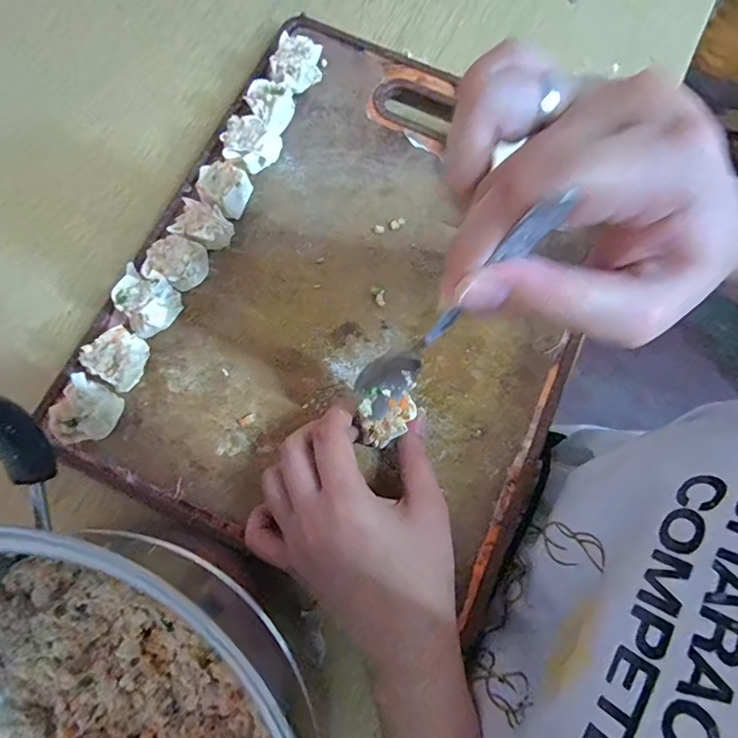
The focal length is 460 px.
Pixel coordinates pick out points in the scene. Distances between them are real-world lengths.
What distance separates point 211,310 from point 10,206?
0.604 ft

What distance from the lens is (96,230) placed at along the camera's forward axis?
0.34 meters

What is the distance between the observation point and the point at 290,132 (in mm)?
349

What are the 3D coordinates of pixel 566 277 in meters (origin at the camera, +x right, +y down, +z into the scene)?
(0.061, -0.029, 0.144)

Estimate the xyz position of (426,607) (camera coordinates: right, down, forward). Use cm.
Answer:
(2.8, 11.8, 22.9)

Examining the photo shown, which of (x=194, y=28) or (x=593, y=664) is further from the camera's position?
(x=194, y=28)

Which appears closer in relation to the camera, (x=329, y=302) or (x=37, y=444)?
(x=37, y=444)

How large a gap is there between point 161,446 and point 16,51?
36.7cm

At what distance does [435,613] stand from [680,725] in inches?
4.00

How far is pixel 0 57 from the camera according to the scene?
15.19 inches

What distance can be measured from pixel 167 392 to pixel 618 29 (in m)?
0.48

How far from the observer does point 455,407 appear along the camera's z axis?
30.4cm

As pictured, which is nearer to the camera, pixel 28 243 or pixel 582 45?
pixel 28 243

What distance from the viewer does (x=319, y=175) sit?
1.121 feet

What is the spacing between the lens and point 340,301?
1.046 ft

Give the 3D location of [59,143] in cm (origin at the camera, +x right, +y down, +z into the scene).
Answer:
(-24.2, -17.6, 36.4)

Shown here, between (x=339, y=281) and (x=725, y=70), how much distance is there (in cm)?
159.5

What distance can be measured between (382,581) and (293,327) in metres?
0.17

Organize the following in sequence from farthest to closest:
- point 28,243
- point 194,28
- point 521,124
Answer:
point 194,28, point 28,243, point 521,124

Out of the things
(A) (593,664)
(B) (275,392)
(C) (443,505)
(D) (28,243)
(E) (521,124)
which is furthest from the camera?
(D) (28,243)

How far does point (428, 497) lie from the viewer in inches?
10.22

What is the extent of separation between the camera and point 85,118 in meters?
0.37

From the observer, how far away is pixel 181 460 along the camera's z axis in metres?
0.29
